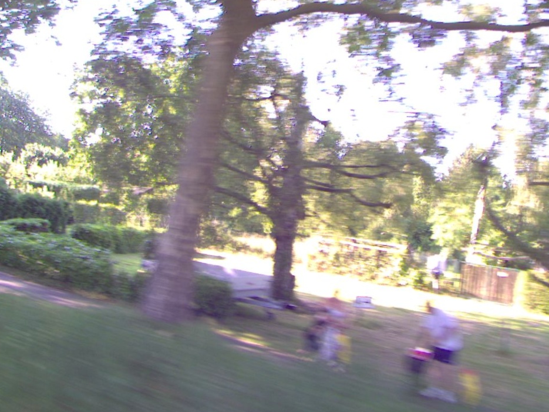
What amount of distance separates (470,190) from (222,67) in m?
13.7

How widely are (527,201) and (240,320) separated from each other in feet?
26.3

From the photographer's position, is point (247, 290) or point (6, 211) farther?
point (6, 211)

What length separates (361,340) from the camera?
13527mm

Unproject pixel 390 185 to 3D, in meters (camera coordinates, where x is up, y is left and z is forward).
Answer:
(0.66, -3.94, 19.68)

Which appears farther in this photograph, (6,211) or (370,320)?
(6,211)

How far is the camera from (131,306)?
45.6 feet

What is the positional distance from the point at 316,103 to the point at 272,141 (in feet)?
9.46

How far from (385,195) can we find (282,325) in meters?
6.42

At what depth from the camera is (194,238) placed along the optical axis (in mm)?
7164

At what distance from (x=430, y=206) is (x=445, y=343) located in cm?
796

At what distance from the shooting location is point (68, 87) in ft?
48.2

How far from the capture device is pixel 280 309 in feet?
47.2

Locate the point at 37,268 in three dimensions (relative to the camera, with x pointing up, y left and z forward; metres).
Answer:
(-1.68, 6.63, 16.16)

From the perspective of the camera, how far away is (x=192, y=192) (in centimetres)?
712

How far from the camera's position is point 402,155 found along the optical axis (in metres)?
17.8

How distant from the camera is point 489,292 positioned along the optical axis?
80.5 feet

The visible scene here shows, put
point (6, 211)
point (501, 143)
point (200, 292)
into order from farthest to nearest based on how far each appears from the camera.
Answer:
point (6, 211), point (501, 143), point (200, 292)

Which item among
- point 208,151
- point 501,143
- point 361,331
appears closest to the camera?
point 208,151

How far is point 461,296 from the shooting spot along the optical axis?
1012 inches

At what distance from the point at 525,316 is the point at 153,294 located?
18039 mm

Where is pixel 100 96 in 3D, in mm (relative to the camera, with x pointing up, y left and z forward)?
(2737, 4531, 15068)

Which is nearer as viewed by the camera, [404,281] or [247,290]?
[247,290]
